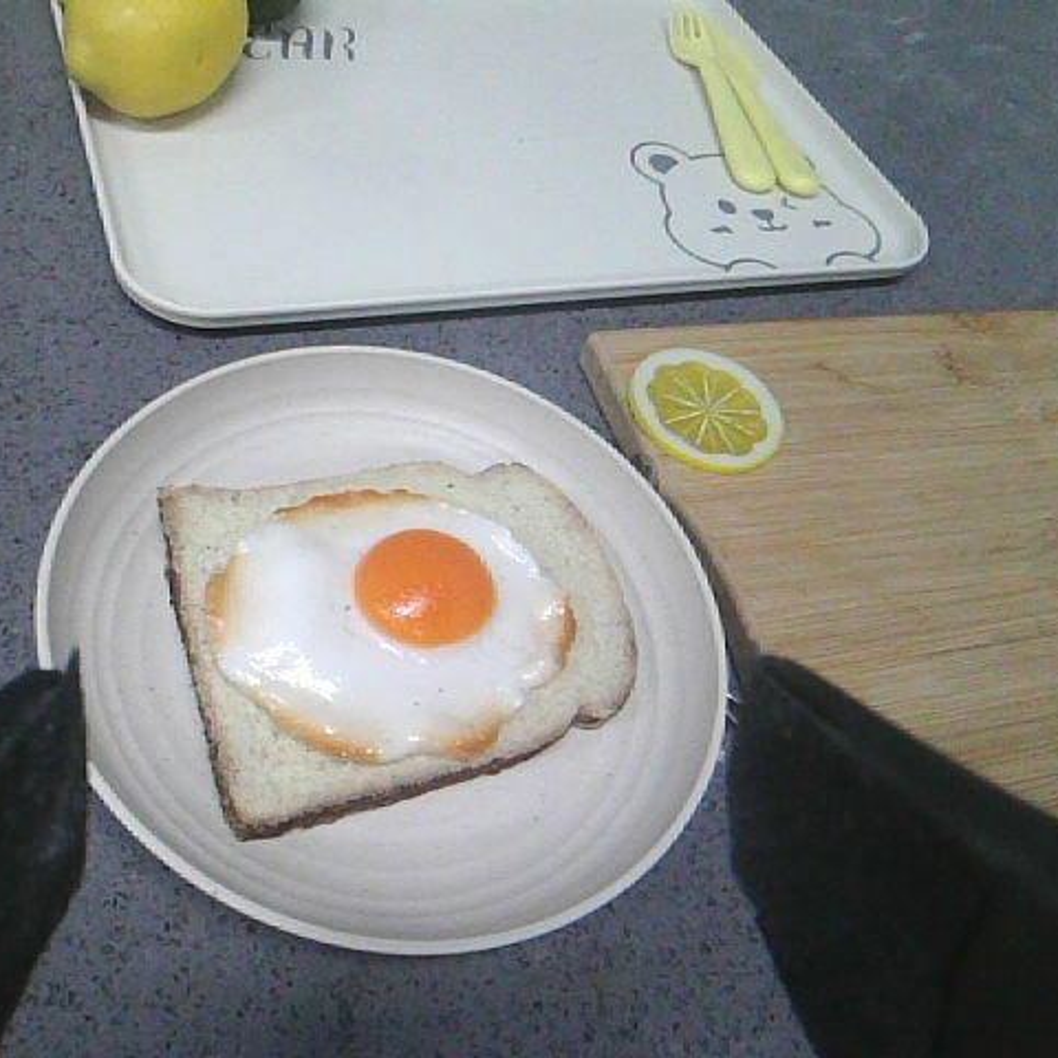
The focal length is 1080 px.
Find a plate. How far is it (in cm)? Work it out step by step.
Location: (494, 860)
Edge pixels: (69, 493), (694, 806)
Apparent size = √((694 − 69)² + (806 − 493)²) = 699 px
Physical size ≈ 19.3 cm
Depth = focal length × physical size / apparent size = 1080 × 19.3 / 699 = 29.8 cm
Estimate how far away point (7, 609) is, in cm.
31.5
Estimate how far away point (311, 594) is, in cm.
30.7
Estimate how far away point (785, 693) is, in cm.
10.3
